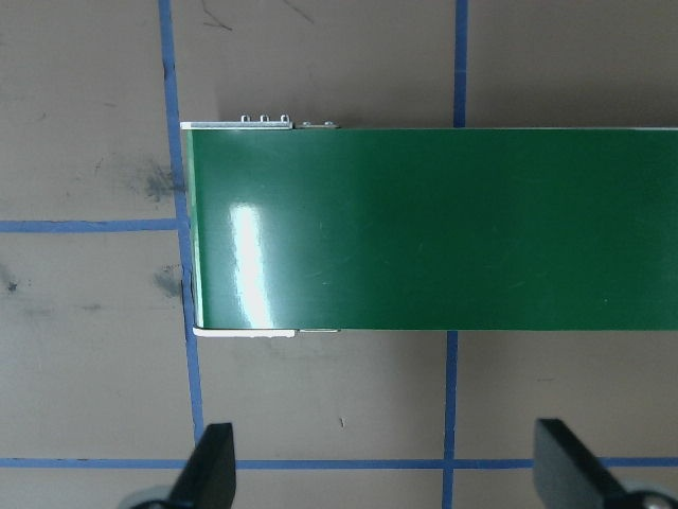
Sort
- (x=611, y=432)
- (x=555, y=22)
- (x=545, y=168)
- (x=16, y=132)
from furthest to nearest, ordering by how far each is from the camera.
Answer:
(x=611, y=432) > (x=16, y=132) > (x=555, y=22) > (x=545, y=168)

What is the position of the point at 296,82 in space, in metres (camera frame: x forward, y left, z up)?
(0.411, 0.041, 0.142)

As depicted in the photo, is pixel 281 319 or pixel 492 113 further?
pixel 492 113

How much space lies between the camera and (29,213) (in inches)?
17.21

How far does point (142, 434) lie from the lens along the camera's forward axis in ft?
1.56

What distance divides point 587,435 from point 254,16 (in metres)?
0.48

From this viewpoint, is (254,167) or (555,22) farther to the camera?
(555,22)

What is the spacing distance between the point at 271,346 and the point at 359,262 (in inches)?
5.60

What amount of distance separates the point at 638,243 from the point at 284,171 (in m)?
0.27

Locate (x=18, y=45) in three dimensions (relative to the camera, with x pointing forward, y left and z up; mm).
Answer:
(410, 275, 174)

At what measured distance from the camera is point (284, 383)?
46.3 cm

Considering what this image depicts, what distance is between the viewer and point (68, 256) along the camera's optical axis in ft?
1.46

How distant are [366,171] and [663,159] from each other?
0.21 metres

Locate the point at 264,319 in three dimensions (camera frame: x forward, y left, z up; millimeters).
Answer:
(377, 62, -52)

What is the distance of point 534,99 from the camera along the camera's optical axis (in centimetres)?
40.9

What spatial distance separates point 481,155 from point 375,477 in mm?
324

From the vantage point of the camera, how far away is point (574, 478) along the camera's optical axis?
0.391 ft

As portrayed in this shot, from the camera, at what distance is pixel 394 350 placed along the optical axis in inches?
17.88

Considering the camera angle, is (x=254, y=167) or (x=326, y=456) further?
(x=326, y=456)

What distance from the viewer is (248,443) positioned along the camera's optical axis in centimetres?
47.6

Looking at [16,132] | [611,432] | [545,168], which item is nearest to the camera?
[545,168]

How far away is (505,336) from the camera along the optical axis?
44.9cm

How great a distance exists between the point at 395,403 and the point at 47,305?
0.34 m
